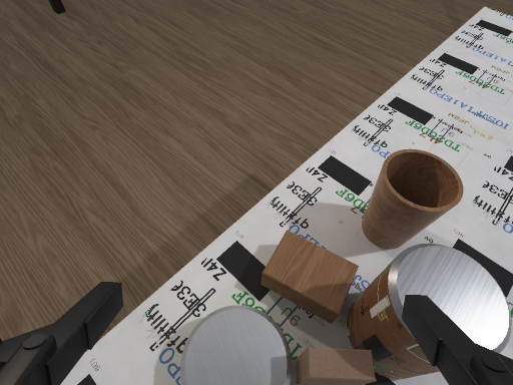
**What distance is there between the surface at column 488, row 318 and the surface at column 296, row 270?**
About 14.0 cm.

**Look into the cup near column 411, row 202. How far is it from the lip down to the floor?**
About 8.6 cm.

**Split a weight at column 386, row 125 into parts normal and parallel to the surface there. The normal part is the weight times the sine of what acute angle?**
About 90 degrees.

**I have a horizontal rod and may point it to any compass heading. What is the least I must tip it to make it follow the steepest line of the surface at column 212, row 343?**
About 0 degrees.

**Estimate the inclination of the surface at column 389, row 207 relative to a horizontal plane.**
About 84 degrees.

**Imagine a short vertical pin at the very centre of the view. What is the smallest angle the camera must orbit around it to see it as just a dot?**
About 35 degrees.

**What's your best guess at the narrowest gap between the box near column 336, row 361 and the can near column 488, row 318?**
About 0.9 cm.

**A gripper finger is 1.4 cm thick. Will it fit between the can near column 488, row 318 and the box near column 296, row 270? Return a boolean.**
False

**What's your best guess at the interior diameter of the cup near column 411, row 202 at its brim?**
About 6.0 cm.

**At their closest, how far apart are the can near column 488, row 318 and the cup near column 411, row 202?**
About 3.8 cm.

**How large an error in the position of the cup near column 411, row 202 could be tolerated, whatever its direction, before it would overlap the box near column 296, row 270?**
About 4.6 cm.

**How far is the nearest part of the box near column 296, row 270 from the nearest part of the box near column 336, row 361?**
About 3.0 cm.

